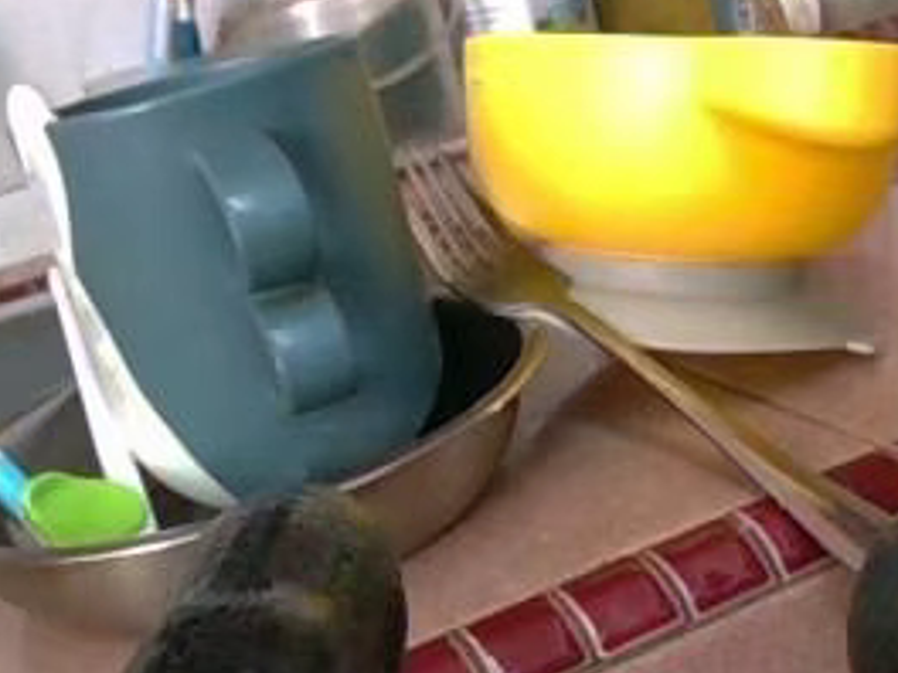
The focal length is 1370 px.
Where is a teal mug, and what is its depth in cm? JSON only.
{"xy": [243, 253], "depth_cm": 25.1}
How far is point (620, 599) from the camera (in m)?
0.251
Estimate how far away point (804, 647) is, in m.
0.262
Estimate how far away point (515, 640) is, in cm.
24.5
